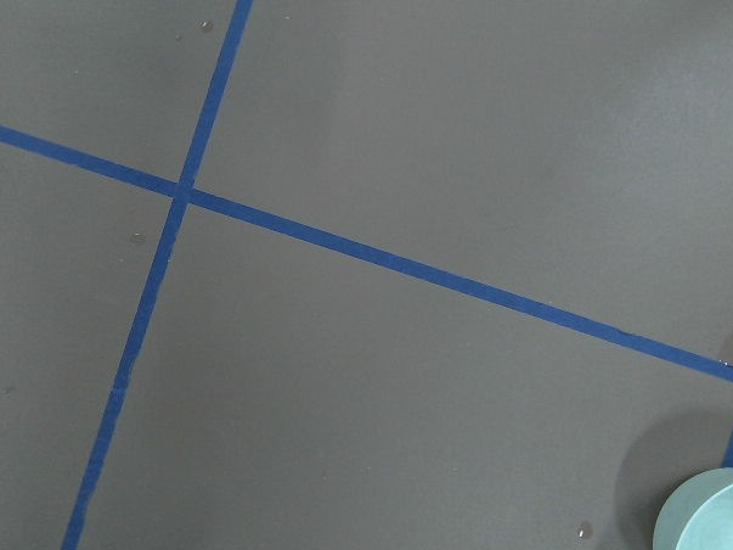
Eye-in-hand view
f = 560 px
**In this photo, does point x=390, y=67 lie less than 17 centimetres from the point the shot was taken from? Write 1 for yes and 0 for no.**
0

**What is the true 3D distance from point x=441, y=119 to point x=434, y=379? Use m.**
roughly 0.171 metres

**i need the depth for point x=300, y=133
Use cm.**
roughly 37.2 centimetres

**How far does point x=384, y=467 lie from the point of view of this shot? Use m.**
roughly 0.377 metres

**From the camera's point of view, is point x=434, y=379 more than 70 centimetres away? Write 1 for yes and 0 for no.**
0

